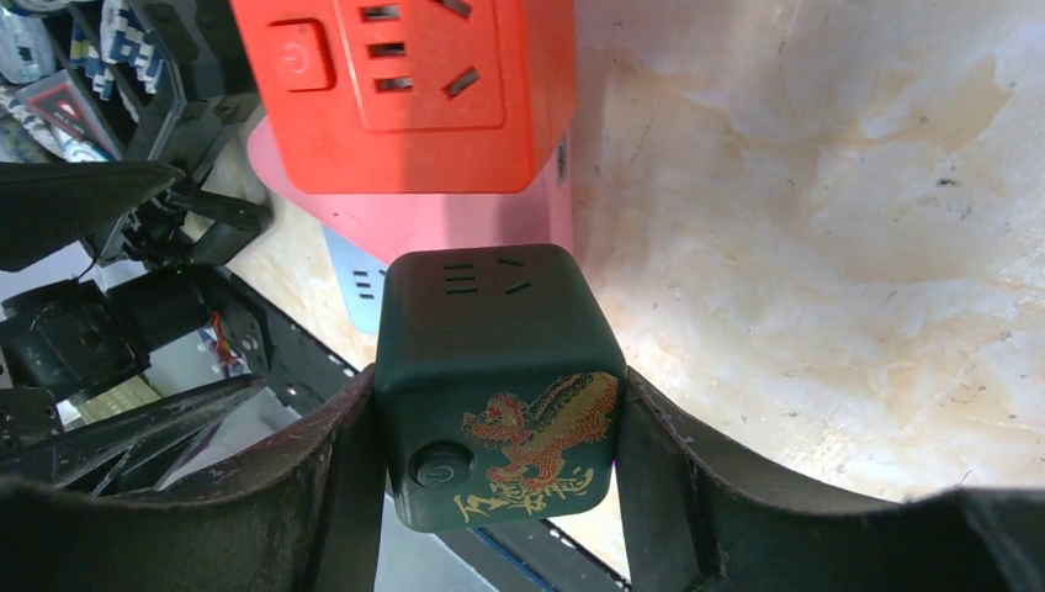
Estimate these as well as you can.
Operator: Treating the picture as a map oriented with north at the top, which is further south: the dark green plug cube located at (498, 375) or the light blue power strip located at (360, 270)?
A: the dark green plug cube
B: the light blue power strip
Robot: A
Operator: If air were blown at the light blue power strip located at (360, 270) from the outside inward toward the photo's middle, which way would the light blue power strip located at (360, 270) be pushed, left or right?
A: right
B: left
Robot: A
